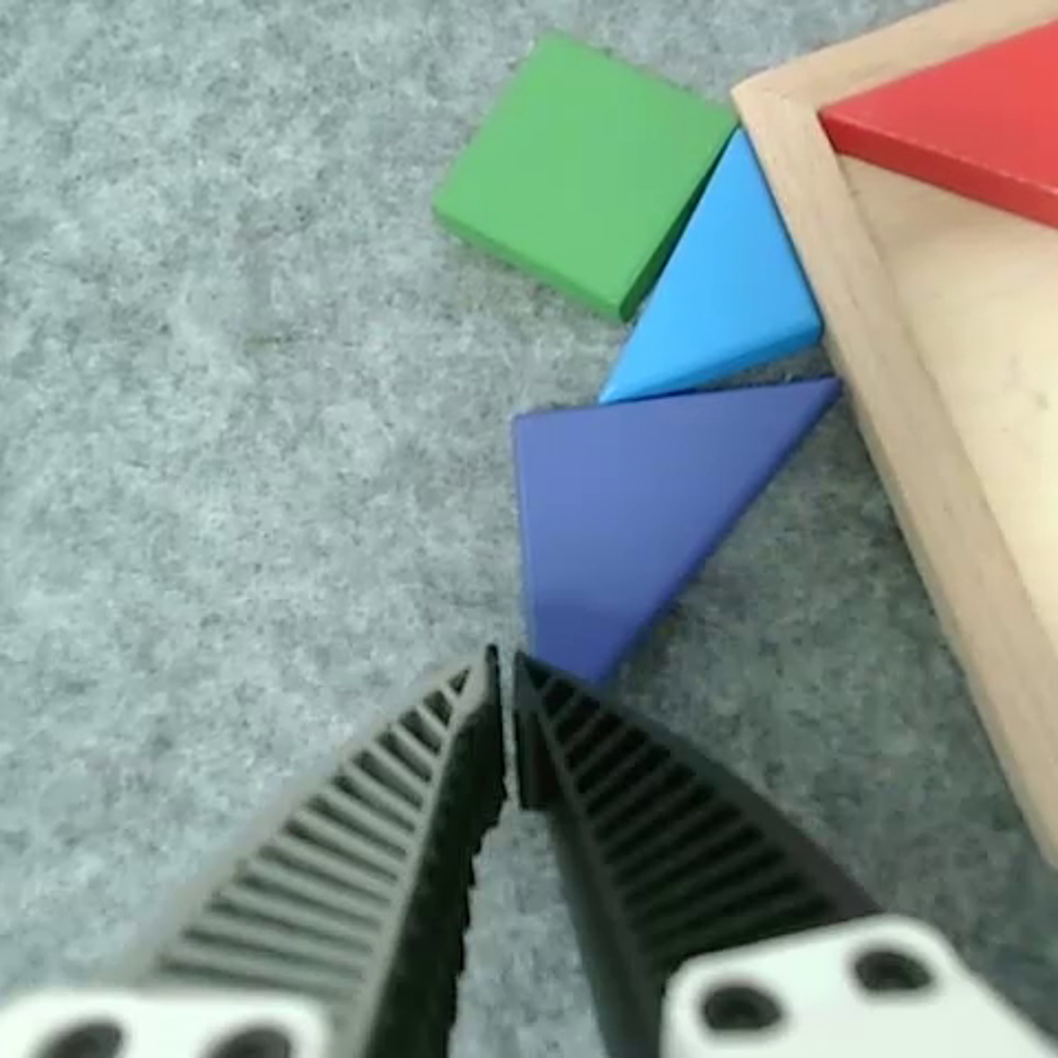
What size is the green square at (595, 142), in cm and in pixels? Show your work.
Real size ≈ 3.6 cm
Opposite edges: (527, 270), (636, 68)
Apparent size = √((636 - 527)² + (270 - 68)²) = 230 px
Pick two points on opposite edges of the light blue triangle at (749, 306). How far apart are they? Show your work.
Real size ≈ 2.4 cm
Opposite edges: (668, 265), (817, 341)
Apparent size = √((817 - 668)² + (341 - 265)²) = 167 px
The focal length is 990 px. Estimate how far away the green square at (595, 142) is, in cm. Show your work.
Depth = focal length · real size / apparent size = 990 · 3.6 / 230 = 15.5 cm
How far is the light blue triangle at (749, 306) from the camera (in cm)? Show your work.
Depth = focal length · real size / apparent size = 990 · 2.4 / 167 = 14.2 cm
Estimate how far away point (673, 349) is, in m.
0.14
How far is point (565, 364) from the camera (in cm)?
15.3
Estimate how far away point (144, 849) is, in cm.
14.5
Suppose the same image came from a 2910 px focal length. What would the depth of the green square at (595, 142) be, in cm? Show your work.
Depth = focal length · real size / apparent size = 2910 · 3.6 / 230 = 45.5 cm
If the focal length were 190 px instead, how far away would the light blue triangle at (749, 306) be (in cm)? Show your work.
Depth = focal length · real size / apparent size = 190 · 2.4 / 167 = 2.7 cm
